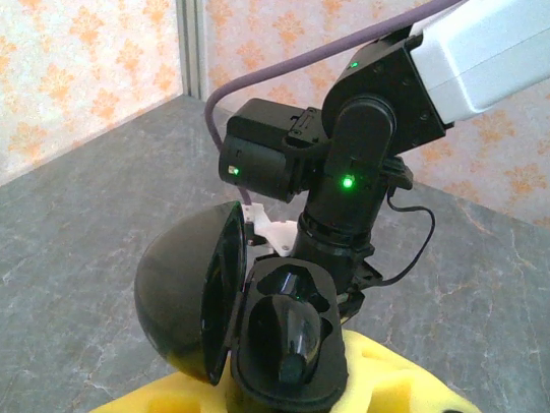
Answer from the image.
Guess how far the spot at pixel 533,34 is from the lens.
It's 19.2 cm away.
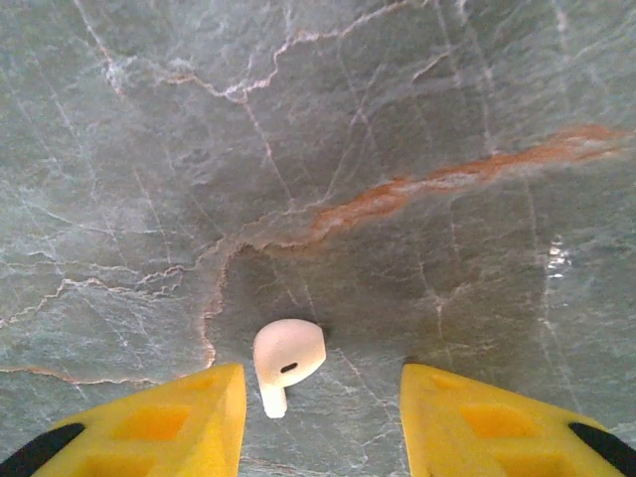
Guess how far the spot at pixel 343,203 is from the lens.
It's 7.6 cm away.
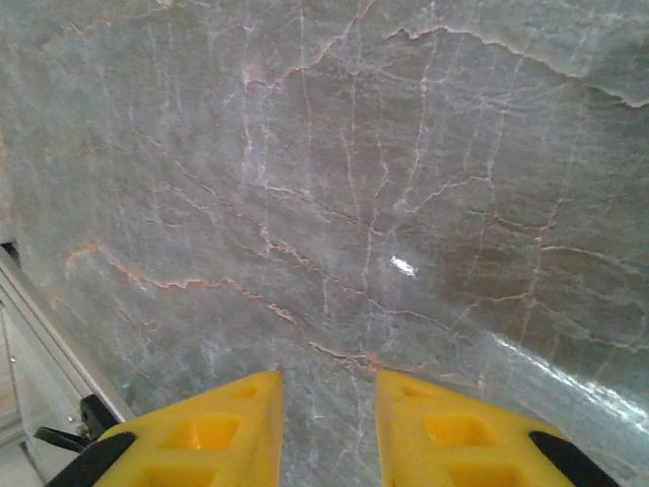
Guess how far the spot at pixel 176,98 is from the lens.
It's 15.9 cm away.
